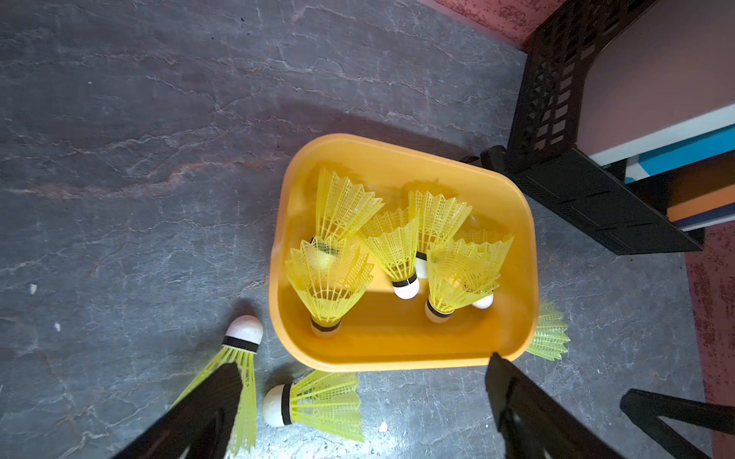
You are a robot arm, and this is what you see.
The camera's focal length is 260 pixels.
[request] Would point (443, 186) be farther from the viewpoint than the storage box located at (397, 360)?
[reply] yes
